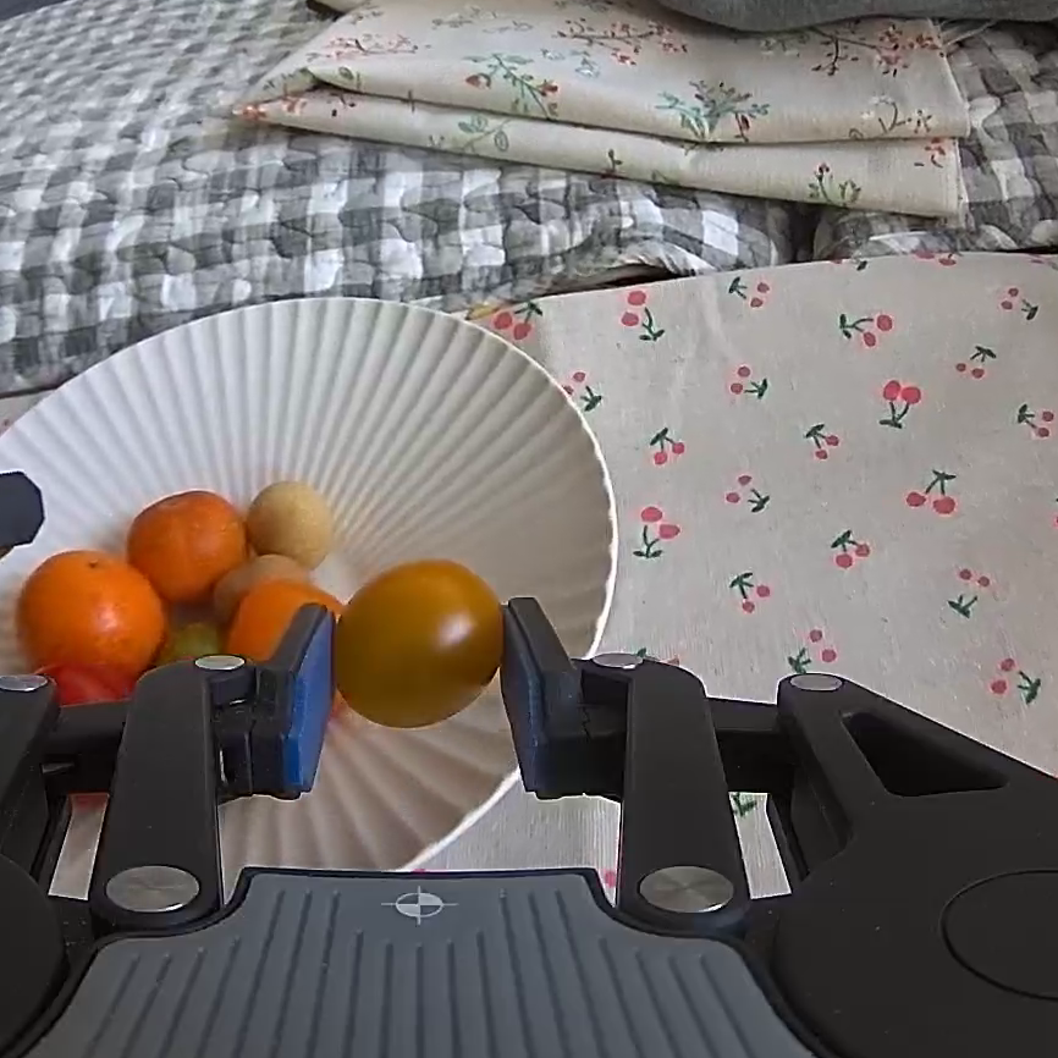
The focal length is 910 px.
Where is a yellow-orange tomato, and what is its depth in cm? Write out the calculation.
Position in the image: (417, 648)
Endpoints: (417, 562), (417, 726)
Size in pixels = 726 − 562 = 164 px
Physical size ≈ 2.6 cm
Depth = focal length × physical size ÷ size in pixels = 910 × 2.6 ÷ 164 = 14.4 cm
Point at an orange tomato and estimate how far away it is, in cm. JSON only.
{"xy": [186, 543], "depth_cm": 25.6}
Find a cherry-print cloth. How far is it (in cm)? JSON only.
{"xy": [940, 483], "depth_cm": 23.5}
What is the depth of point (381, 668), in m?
0.13
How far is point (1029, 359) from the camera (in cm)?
24.7
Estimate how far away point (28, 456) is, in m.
0.30
